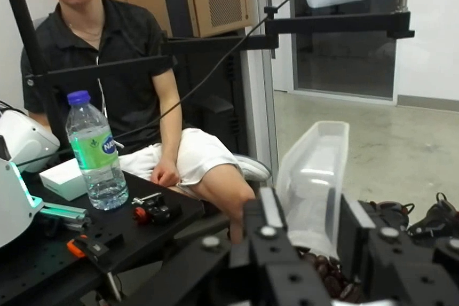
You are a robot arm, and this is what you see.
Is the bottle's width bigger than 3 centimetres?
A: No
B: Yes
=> B
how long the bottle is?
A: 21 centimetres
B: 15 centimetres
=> A
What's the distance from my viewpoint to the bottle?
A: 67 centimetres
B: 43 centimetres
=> A
